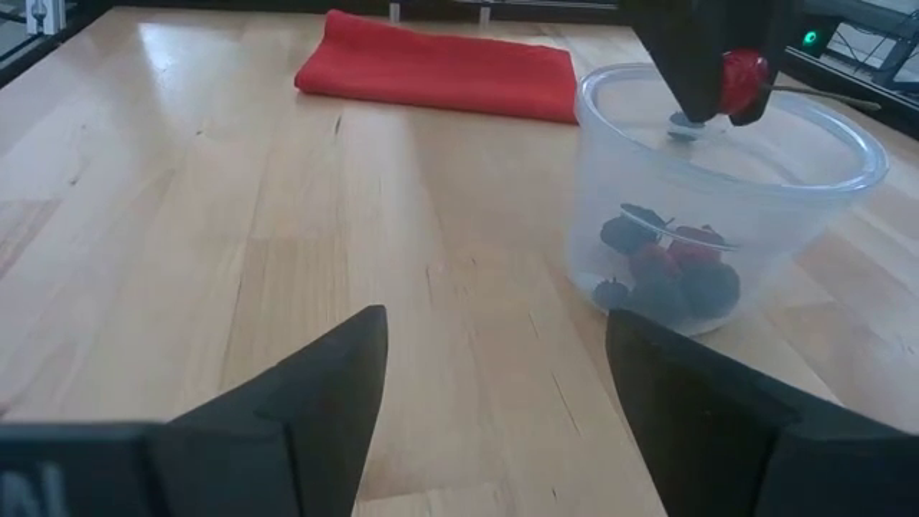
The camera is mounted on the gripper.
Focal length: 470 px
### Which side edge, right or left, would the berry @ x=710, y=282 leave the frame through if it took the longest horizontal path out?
Left

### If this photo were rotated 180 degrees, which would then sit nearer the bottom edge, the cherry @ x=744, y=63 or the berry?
The cherry

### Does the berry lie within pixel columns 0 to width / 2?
No

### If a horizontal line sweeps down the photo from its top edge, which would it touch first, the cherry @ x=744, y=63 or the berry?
The cherry

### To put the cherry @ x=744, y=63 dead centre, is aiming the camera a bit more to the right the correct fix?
Yes

